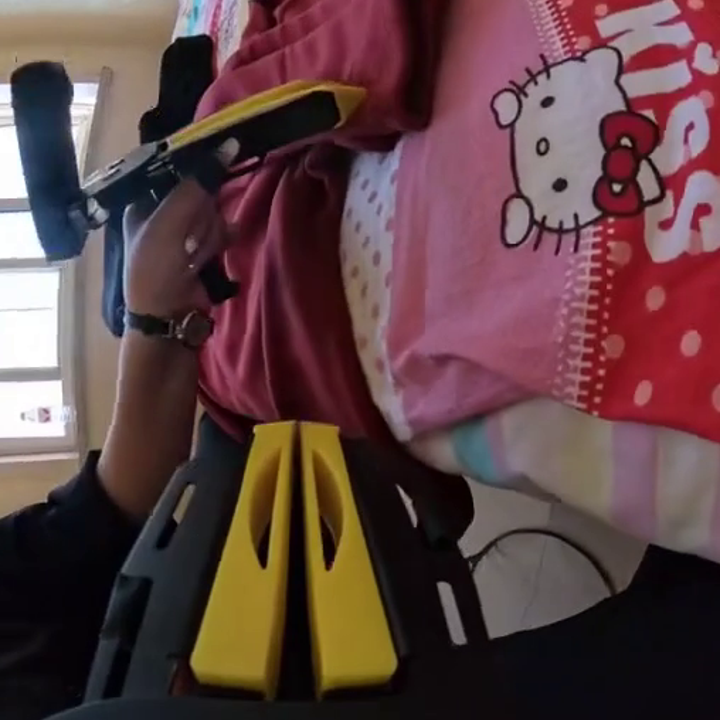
- Depth estimate for the point at x=566, y=125, please. [cm] Just the number.
= 13.3
- Depth estimate for the point at x=437, y=216, please. [cm] Just the number.
= 18.9
- Depth estimate for the point at x=637, y=417, please. [cm] Just the number.
= 11.1
- Depth estimate for the point at x=21, y=250, please. [cm] Just the number.
= 132.6
- Depth estimate for the point at x=270, y=332, please. [cm] Just the number.
= 30.1
